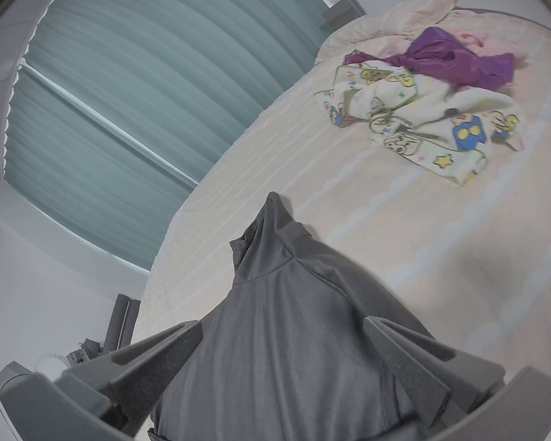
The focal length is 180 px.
(1) The spot at pixel <182, 261> vs the spot at pixel <257, 114>: is the first one nearer the camera?
(a) Yes (b) No
Solution: a
(2) Work out whether the spot at pixel <312, 149> or the spot at pixel <123, 293> is the more distant one.
(a) the spot at pixel <123, 293> (b) the spot at pixel <312, 149>
Solution: a
(3) What's the camera's distance to the spot at pixel <218, 370>?
(a) 29.0cm (b) 19.1cm (c) 12.6cm
Solution: b
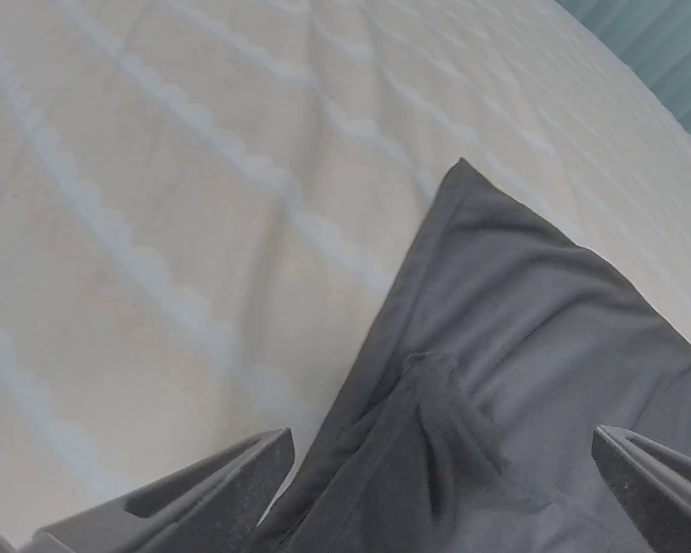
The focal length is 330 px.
(4) The spot at pixel <169, 67> vs the spot at pixel <209, 213>: is the first one nearer the camera?
(a) Yes (b) No
Solution: b
(5) Work out whether the spot at pixel <495, 209> or the spot at pixel <351, 533> is the more distant one.
(a) the spot at pixel <495, 209> (b) the spot at pixel <351, 533>
Solution: a
(6) What's the camera's distance to the spot at pixel <387, 352>?
(a) 10.2cm (b) 15.3cm
Solution: b
